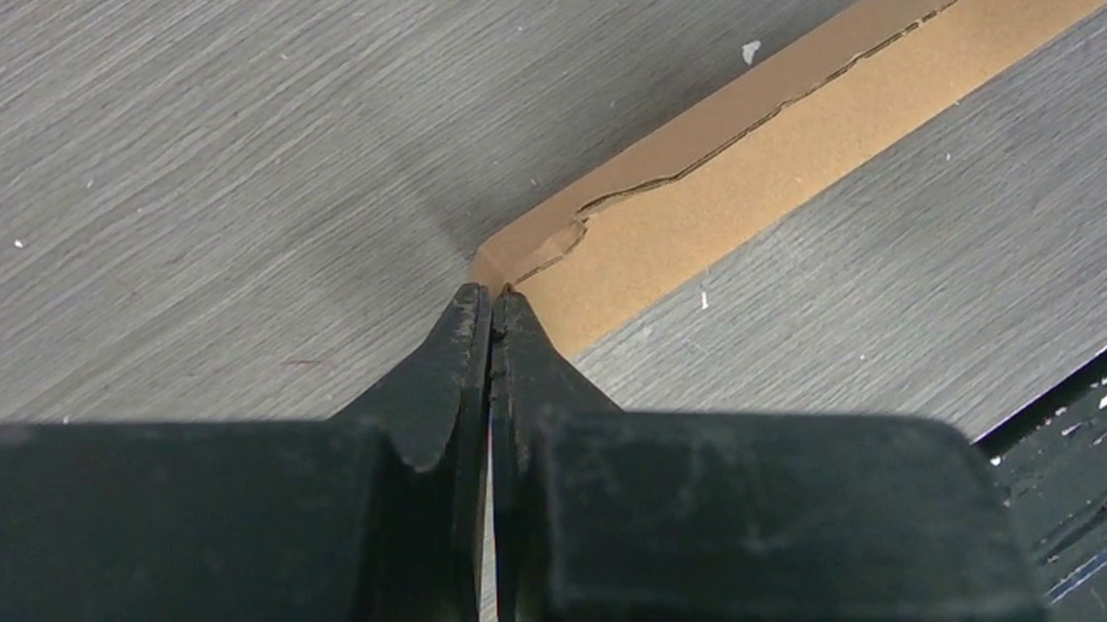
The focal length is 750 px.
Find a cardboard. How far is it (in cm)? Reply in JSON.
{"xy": [776, 136], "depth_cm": 16.9}
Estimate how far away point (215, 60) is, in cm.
29.9
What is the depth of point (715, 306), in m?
0.308
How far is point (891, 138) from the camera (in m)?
0.175
